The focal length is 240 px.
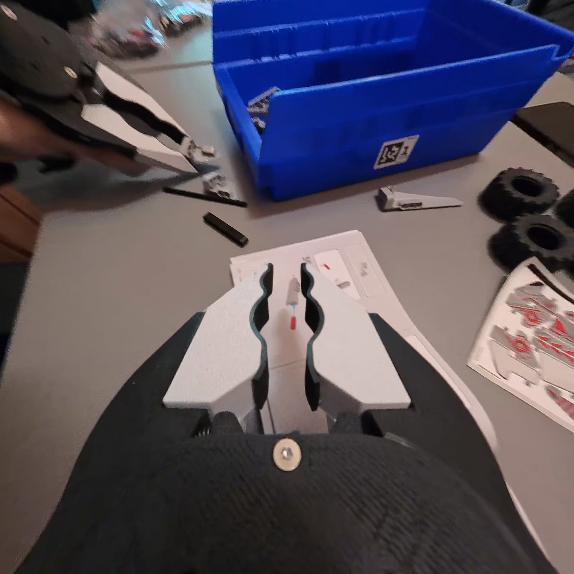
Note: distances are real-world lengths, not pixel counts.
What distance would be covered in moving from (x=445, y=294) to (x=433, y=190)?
5.15 inches

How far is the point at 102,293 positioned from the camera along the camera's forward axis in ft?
0.667

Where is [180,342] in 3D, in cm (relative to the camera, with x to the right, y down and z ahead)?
(-3.6, 1.9, 8.0)

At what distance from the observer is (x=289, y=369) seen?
0.170 metres

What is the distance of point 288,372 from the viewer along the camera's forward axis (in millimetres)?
169

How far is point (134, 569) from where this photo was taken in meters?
0.037

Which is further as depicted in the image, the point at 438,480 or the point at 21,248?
the point at 21,248

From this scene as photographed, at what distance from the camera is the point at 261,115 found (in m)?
0.324

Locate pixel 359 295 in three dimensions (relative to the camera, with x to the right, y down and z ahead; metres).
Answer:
(0.061, 0.007, 0.202)

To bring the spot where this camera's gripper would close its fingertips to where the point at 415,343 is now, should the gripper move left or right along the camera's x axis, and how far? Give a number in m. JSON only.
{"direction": "right", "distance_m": 0.096}

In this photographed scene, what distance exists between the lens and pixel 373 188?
26.6 centimetres

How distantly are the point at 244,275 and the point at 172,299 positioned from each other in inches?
2.46

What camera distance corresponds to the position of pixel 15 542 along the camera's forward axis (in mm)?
131

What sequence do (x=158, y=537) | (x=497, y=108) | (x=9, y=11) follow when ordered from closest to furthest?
(x=158, y=537), (x=9, y=11), (x=497, y=108)

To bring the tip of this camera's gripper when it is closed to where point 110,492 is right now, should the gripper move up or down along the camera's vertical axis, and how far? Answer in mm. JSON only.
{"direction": "down", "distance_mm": 55}

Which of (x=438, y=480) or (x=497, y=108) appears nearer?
(x=438, y=480)

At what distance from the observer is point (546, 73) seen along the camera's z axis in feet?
0.712

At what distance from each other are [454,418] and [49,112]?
0.296 m

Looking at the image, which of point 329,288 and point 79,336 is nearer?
point 329,288

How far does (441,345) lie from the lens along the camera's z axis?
18.3 cm

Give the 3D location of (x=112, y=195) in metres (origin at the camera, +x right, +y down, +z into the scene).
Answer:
(-0.189, -0.099, 0.261)

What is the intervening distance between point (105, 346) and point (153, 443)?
16.6cm

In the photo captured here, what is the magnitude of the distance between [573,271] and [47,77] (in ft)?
1.490

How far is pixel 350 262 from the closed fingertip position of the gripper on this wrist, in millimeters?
88

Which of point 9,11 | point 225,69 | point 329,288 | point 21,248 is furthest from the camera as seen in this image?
point 21,248

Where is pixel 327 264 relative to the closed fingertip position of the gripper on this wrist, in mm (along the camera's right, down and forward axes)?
(36, -6, 64)

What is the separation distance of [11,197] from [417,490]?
2.973ft
